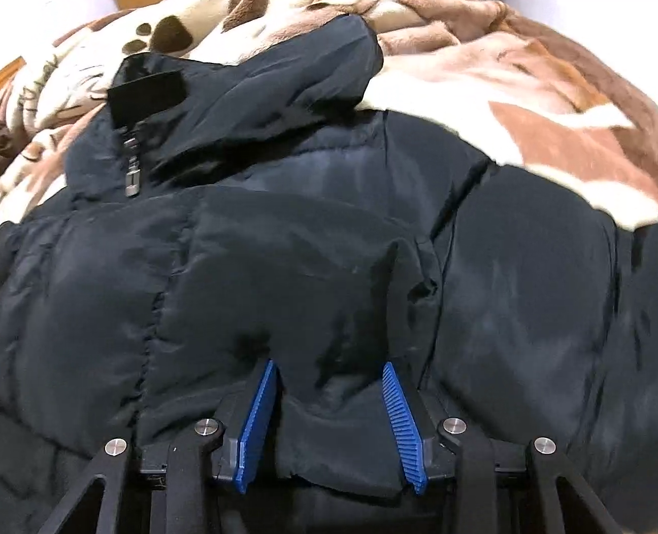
Let me know the depth of the surface at (100, 437).
Answer: Maybe 0.093 metres.
How far is the surface at (566, 362) from me, looking through this camera?
Answer: 0.084 metres or so.
What distance is the surface at (79, 203) from the camera at?
Answer: Somewhere near 0.191 metres.
Give me the depth of the surface at (139, 251).
Answer: 0.132 metres from the camera.
Which one is more distant from the lens: the surface at (435, 479) or the surface at (383, 267)?
Answer: That's the surface at (383, 267).
Along the viewing direction, how far away is the surface at (290, 219)?
Answer: Estimated at 0.133 metres.
